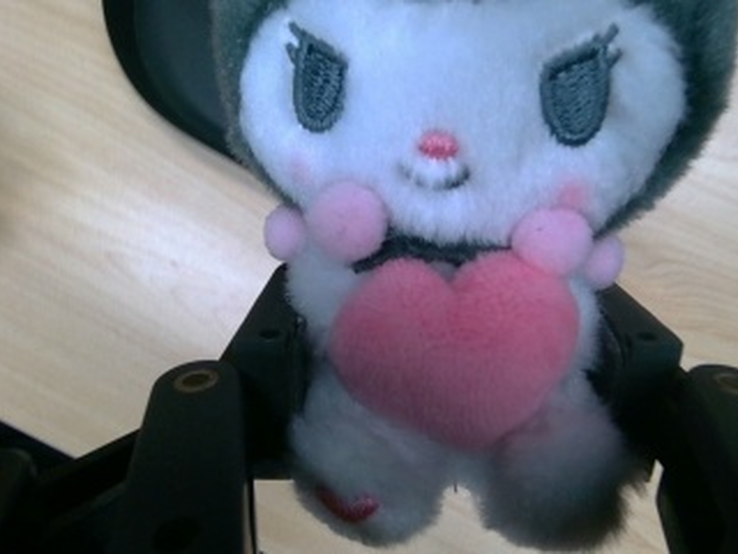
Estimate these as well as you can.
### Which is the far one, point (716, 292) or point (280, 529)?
Of point (716, 292) and point (280, 529), the one with the larger depth is point (280, 529).

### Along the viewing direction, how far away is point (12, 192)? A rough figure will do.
Point (12, 192) is at a depth of 32 cm.

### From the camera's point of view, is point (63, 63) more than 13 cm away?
yes

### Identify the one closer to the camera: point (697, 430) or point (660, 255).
Of point (697, 430) and point (660, 255), the camera is closer to point (697, 430).

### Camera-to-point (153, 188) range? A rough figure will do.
The z-distance from the camera to point (153, 188) is 31 cm.

